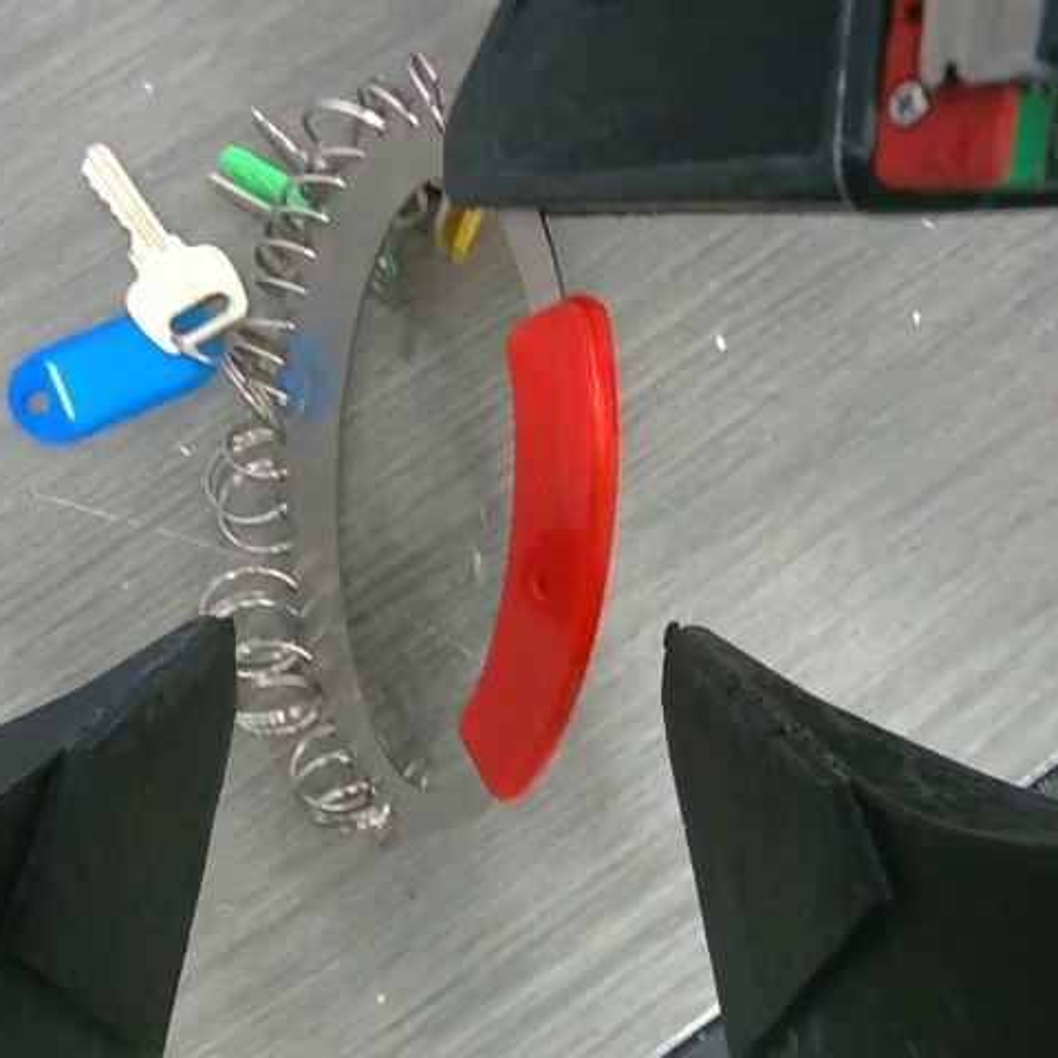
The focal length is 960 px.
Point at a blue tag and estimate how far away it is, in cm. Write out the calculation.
Location: (102, 375)
Opposite edges: (95, 327), (132, 414)
Apparent span = √((132 - 95)² + (414 - 327)²) = 95 px
Actual span ≈ 2.1 cm
Distance from the camera = focal length × actual span / apparent span = 960 × 2.1 / 95 = 21.2 cm
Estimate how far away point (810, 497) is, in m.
0.23
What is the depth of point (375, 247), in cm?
19.8
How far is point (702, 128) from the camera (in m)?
0.09
